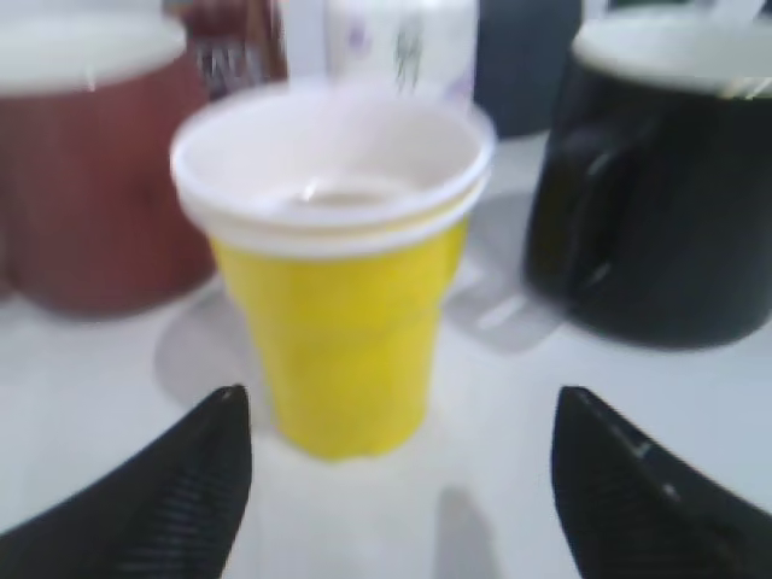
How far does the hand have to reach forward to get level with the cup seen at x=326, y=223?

Around 1.5 cm to go.

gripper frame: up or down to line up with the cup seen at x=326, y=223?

Go up.

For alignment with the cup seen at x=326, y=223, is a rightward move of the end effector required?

No

